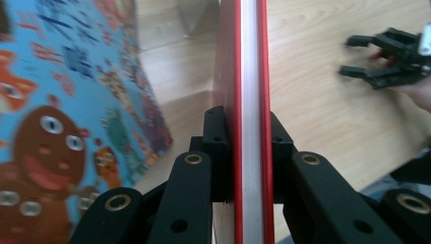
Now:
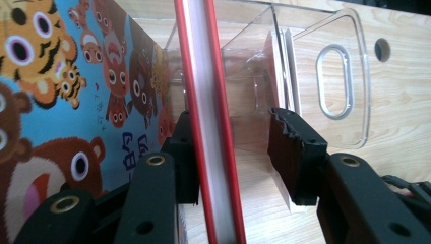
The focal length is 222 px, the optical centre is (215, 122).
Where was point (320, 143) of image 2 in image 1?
on the gripper
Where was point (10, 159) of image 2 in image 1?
on the gripper
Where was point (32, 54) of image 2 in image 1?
out of view
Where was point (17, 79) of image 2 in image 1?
out of view
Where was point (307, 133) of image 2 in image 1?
on the gripper
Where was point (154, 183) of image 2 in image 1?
on the gripper
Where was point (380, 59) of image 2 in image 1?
out of view
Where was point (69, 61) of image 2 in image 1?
out of view
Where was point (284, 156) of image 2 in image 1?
on the gripper
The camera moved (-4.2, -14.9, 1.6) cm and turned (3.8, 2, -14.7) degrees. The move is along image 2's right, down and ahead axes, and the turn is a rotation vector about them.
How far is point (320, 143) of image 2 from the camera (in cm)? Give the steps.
Same point in image 1: it moves with the camera, so can't triangulate
Estimated depth ≈ 7.6 cm
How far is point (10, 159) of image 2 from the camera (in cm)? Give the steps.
Same point in image 1: it moves with the camera, so can't triangulate
Estimated depth ≈ 6.1 cm
